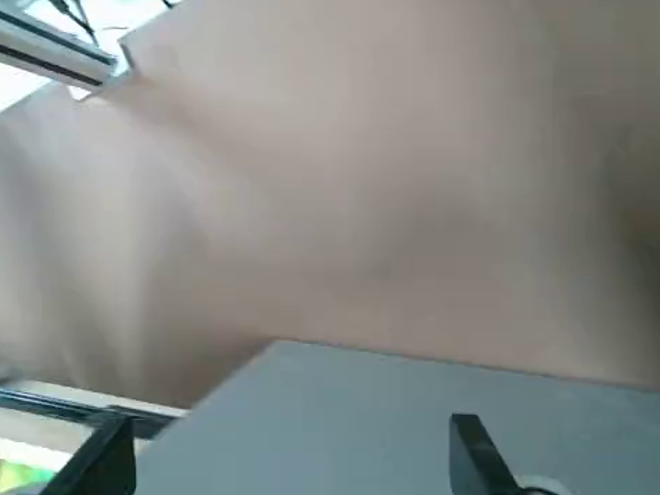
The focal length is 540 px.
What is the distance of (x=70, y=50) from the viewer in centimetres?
54.3

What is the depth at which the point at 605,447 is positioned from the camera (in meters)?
0.40

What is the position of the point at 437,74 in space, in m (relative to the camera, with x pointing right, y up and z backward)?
(0.111, 0.179, -0.548)

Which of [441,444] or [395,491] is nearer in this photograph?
[395,491]

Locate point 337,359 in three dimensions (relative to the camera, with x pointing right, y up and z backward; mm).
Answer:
(8, -112, -541)

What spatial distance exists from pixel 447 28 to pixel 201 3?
274 mm

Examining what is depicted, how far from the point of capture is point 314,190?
1.910ft

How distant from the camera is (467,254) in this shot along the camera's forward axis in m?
0.55

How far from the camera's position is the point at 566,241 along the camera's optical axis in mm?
533

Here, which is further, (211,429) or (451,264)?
(451,264)

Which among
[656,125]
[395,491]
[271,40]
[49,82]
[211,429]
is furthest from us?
[49,82]

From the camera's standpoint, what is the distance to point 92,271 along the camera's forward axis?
645 mm

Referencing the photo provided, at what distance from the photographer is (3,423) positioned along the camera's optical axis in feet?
1.30

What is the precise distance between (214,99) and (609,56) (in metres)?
0.41

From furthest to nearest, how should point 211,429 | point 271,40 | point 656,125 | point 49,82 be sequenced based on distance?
1. point 49,82
2. point 271,40
3. point 656,125
4. point 211,429

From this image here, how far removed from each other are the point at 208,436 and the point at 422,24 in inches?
17.32

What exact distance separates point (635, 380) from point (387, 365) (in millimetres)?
243

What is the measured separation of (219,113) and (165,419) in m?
0.33

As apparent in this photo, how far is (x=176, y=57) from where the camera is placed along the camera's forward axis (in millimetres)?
604

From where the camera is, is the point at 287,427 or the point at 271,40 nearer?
the point at 287,427

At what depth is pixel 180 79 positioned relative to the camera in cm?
60.5

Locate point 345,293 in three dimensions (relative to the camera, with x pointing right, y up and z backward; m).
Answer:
(0.017, -0.049, -0.582)

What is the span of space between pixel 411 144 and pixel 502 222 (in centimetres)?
12.3
